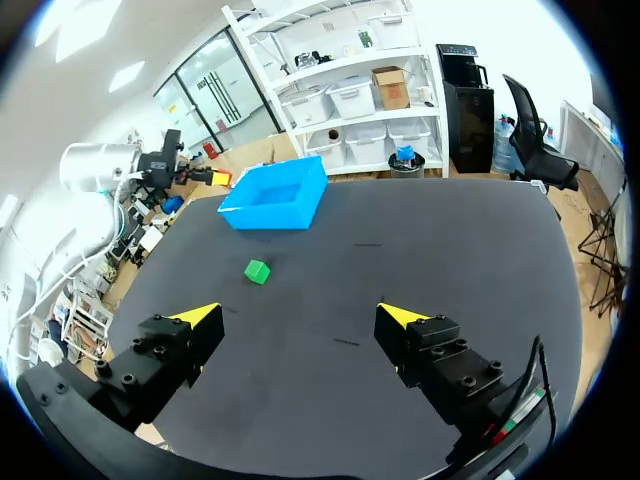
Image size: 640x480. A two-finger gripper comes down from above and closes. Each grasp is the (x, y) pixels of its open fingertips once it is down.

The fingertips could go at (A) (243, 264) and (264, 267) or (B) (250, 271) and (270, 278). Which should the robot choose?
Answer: B

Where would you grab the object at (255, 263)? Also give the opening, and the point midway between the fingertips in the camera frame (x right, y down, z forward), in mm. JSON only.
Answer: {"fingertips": [[255, 289], [268, 261]], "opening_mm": 60, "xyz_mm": [-83, 75, 371]}

